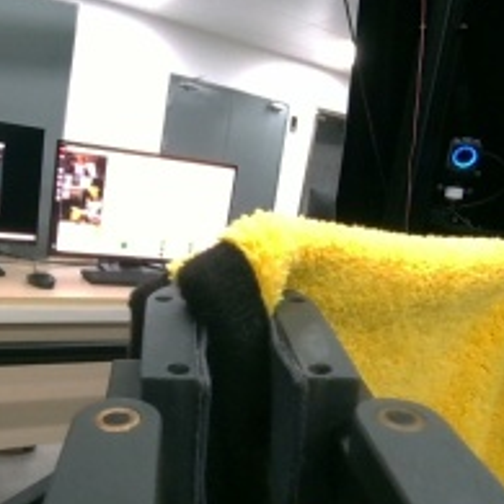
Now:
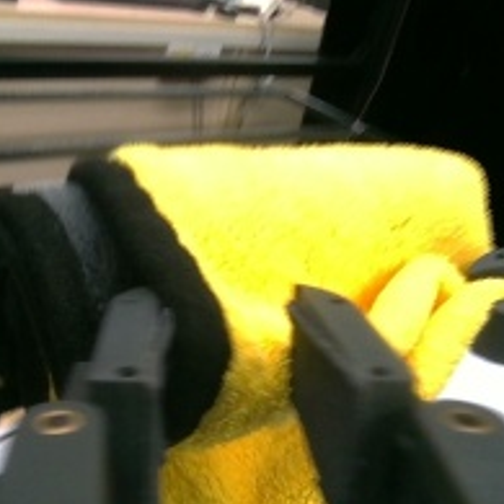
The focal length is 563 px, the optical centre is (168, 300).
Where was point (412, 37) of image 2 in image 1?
hidden
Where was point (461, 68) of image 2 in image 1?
hidden
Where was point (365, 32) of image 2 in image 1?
hidden
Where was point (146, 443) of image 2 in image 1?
on the gripper
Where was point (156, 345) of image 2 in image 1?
on the gripper
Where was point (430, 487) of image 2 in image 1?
on the gripper
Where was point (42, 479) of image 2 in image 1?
on the gripper
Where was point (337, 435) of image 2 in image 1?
on the gripper
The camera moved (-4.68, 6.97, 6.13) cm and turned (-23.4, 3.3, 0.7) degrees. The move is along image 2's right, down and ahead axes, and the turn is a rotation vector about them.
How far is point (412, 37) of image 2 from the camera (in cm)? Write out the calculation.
In image 1: hidden, so can't triangulate
Depth ≈ 138.1 cm
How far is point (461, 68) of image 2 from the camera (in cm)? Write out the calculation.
In image 1: hidden, so can't triangulate
Depth ≈ 143.9 cm
